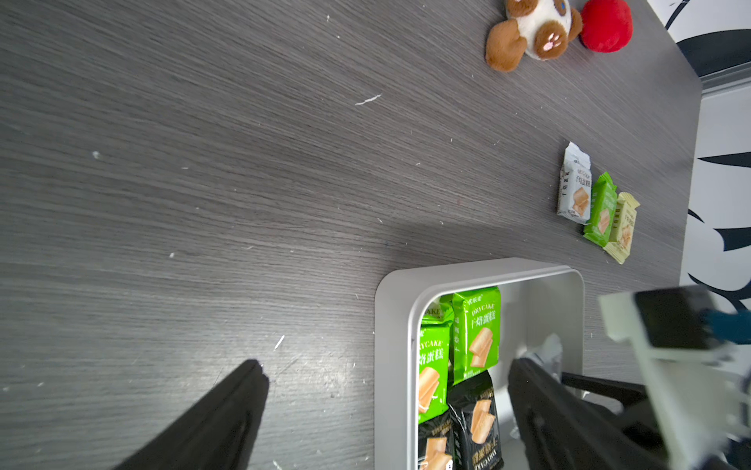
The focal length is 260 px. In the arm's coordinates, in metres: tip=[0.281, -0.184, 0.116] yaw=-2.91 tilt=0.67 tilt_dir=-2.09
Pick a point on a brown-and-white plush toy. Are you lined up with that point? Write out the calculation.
Brown-and-white plush toy: pixel (541, 26)
Going straight down, the gripper lands at: (311, 306)
Gap right in the picture ≈ 0.203 m
Gap up in the picture ≈ 0.224 m
Picture right, in the arm's axes = (cos(yaw), sin(yaw)) = (cos(-2.91), sin(-2.91)) = (-0.973, -0.230)
Picture up, in the arm's axes = (-sin(yaw), cos(yaw)) = (0.230, -0.973)
Move = gap right × picture right + gap up × picture up = 0.203 × (-0.973, -0.230) + 0.224 × (0.230, -0.973) = (-0.146, -0.265) m
Target = tip + move = (0.281, -0.184) + (-0.146, -0.265) = (0.135, -0.449) m
Distance to move = √((-0.146)² + (-0.265)²) = 0.303 m
Lined up (within 0.02 m)? 0.303 ≥ 0.02, so no
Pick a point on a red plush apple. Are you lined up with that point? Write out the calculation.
Red plush apple: pixel (608, 23)
Going straight down, the gripper lands at: (311, 306)
Gap right in the picture ≈ 0.333 m
Gap up in the picture ≈ 0.271 m
Picture right, in the arm's axes = (cos(yaw), sin(yaw)) = (cos(-2.91), sin(-2.91)) = (-0.973, -0.230)
Picture up, in the arm's axes = (-sin(yaw), cos(yaw)) = (0.230, -0.973)
Move = gap right × picture right + gap up × picture up = 0.333 × (-0.973, -0.230) + 0.271 × (0.230, -0.973) = (-0.262, -0.340) m
Target = tip + move = (0.281, -0.184) + (-0.262, -0.340) = (0.019, -0.524) m
Distance to move = √((-0.262)² + (-0.340)²) = 0.429 m
Lined up (within 0.02 m)? 0.429 ≥ 0.02, so no
